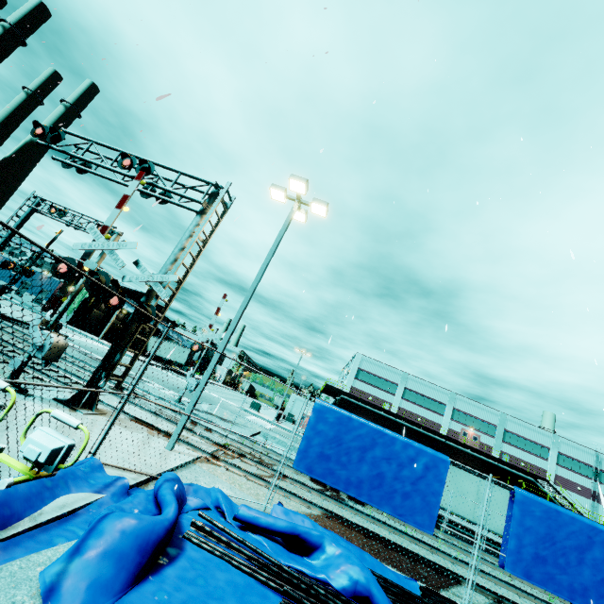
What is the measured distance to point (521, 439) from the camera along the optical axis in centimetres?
4675

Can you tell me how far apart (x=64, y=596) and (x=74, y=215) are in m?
26.8

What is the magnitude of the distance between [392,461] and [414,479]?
0.70 meters

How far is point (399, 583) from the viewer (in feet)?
22.8

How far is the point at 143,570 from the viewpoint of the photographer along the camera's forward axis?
12.6ft

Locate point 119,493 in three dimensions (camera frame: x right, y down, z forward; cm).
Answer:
(-327, 342, 541)

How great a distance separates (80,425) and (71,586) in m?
2.25

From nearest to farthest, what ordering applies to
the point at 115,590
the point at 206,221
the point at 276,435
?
the point at 115,590
the point at 206,221
the point at 276,435

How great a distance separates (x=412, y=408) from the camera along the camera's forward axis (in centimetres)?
4831

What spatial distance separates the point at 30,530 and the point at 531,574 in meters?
10.4

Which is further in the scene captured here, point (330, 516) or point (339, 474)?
point (330, 516)

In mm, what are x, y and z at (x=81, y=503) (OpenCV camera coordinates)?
(-3375, 3086, 4625)

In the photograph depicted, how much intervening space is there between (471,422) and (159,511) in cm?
5356

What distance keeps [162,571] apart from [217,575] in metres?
0.86

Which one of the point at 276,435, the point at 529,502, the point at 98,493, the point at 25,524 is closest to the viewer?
the point at 25,524

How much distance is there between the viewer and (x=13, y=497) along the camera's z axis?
382cm

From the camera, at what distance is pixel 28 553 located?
349 centimetres

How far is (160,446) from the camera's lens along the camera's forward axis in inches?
352

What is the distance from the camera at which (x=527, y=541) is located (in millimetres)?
7570

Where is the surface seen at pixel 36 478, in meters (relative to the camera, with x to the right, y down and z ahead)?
(-2.02, 1.34, 2.29)

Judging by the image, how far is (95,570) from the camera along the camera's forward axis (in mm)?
3391

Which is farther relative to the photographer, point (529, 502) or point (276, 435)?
point (276, 435)
